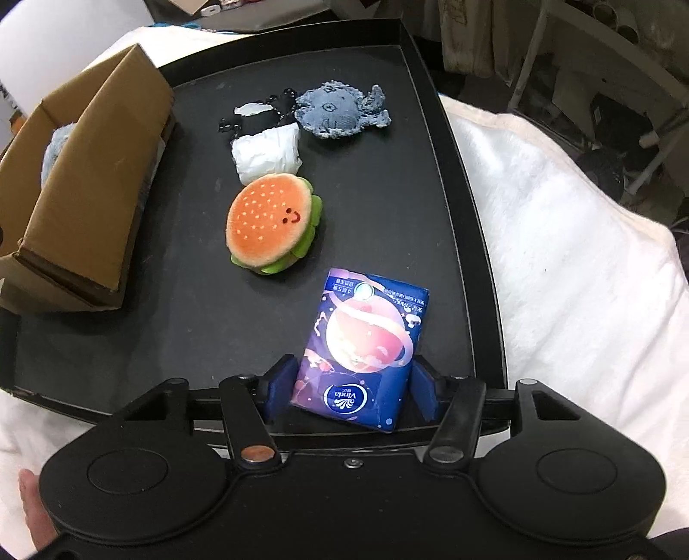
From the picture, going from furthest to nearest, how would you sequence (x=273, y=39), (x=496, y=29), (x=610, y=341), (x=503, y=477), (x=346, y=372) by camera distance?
1. (x=496, y=29)
2. (x=273, y=39)
3. (x=610, y=341)
4. (x=346, y=372)
5. (x=503, y=477)

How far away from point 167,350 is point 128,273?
72mm

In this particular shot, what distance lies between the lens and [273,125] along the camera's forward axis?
212 mm

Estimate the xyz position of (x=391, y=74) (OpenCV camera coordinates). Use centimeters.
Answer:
(3.4, -18.9, 24.4)

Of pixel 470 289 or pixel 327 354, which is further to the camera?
pixel 470 289

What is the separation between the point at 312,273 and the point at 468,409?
12.4 centimetres

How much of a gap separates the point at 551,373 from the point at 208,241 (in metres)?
0.225

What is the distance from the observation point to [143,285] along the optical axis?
186mm

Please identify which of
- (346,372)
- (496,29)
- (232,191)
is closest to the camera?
(346,372)

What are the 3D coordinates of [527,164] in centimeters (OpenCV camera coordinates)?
(11.9, -8.2, 18.6)

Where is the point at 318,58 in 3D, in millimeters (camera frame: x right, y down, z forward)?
(-35, -223, 260)

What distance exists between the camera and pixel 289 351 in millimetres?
165

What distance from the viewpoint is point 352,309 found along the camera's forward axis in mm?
141

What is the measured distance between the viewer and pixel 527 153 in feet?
0.616

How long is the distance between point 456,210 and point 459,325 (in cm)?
6.7

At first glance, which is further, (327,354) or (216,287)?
(216,287)

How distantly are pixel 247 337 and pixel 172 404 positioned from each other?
9.6 cm

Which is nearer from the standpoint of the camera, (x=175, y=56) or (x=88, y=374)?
(x=88, y=374)

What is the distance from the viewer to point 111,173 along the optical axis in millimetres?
158

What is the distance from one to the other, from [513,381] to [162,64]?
53.5 cm

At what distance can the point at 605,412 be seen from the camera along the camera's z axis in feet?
0.439

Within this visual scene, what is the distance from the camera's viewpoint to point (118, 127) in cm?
15.9

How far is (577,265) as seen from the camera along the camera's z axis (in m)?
0.167
